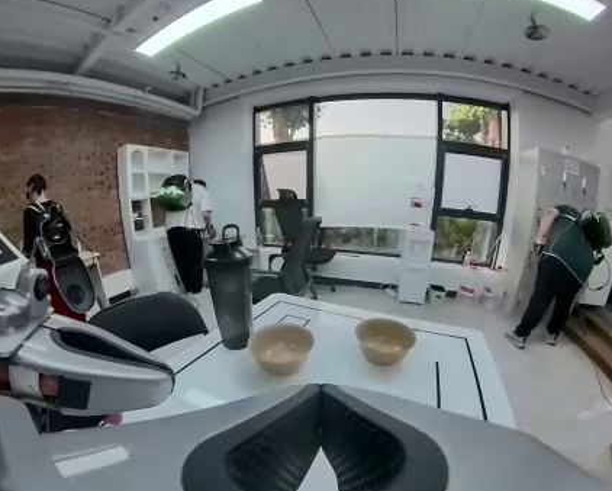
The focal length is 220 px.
What's the 3D distance the spot at <219, 99> to the spot at <306, 279>? Answer in a sentence. A straight line from the spot at <219, 99> to the spot at <306, 279> would be 3.12 m long.
Does this frame include the dark shaker bottle? Yes
